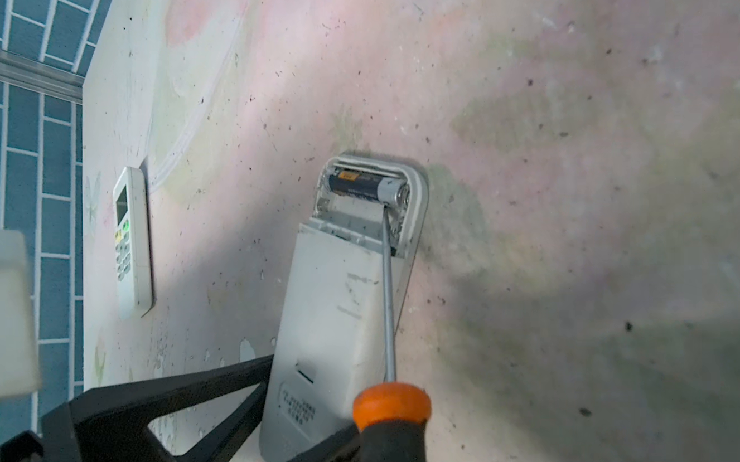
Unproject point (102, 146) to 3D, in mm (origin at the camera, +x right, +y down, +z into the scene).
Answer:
(-355, -100, 540)

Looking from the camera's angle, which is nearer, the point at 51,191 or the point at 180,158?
the point at 180,158

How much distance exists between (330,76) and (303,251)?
0.272 ft

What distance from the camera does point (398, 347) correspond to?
0.138m

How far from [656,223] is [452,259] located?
0.057 m

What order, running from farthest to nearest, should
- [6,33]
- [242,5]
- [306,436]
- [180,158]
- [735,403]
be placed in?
[6,33] > [180,158] > [242,5] > [306,436] > [735,403]

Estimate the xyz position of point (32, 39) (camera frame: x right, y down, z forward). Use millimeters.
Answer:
(-508, -265, 638)

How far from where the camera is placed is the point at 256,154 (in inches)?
9.09

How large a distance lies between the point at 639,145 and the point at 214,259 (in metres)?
0.242

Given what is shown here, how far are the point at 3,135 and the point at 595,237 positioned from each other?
829 mm

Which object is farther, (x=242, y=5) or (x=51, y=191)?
(x=51, y=191)

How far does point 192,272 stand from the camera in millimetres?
286

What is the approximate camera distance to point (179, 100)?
0.332 metres

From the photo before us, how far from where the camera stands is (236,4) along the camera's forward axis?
26.8 cm

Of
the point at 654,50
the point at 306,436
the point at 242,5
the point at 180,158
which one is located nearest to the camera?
the point at 654,50

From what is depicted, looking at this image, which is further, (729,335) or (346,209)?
(346,209)

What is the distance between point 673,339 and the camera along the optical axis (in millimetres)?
81

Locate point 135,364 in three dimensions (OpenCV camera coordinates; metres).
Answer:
(-0.229, 0.125, 0.372)

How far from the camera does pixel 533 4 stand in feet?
0.387

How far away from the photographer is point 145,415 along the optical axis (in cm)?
13.0

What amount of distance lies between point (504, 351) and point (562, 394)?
0.062ft

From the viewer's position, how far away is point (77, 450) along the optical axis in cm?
11.4

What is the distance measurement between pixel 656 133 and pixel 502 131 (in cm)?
4.1
